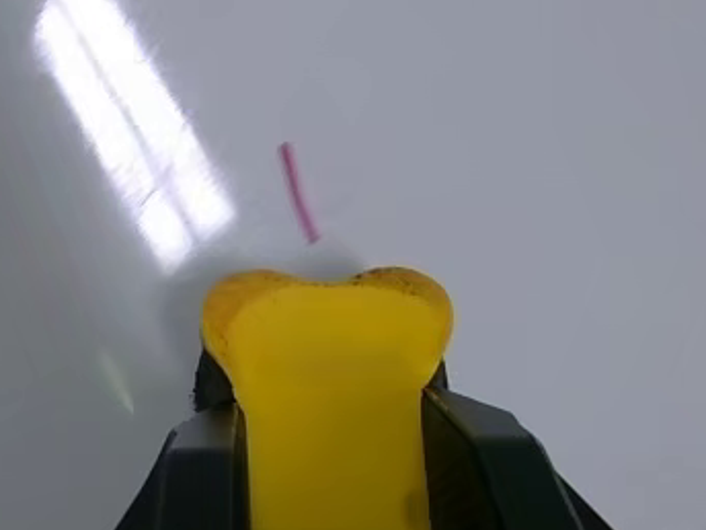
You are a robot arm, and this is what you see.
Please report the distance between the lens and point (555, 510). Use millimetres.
70 mm.
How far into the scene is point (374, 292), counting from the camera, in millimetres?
I'd say 100 mm.
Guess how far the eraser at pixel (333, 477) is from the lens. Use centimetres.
The camera is 8.8 cm from the eraser at pixel (333, 477).
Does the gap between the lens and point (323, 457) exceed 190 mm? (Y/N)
N.
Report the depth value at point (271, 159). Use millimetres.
128 mm, roughly.
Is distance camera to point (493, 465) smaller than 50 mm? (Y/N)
N.
